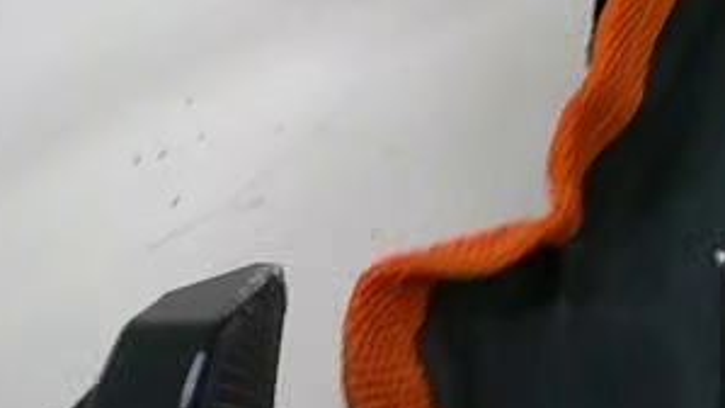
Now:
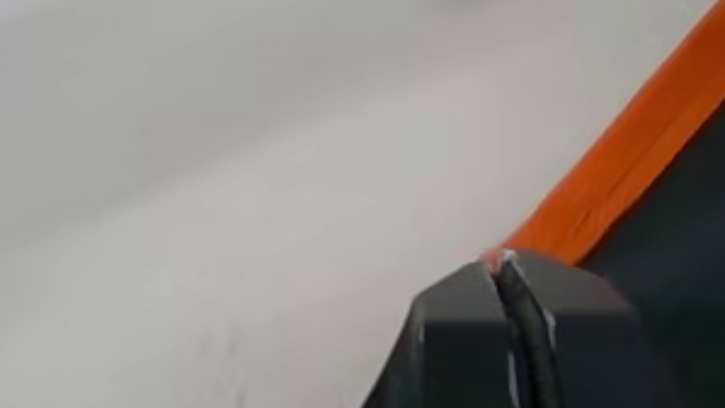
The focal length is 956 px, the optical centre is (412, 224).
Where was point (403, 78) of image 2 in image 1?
out of view
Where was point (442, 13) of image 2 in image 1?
out of view
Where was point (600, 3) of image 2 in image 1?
out of view
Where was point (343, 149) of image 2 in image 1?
out of view
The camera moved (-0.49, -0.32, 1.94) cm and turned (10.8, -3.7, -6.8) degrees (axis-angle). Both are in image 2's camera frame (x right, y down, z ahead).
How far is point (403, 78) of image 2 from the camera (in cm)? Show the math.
Same point in image 1: out of view, so can't triangulate
Depth by eye ≈ 18.0 cm
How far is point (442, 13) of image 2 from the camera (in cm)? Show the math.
Same point in image 1: out of view, so can't triangulate
Depth by eye ≈ 19.0 cm
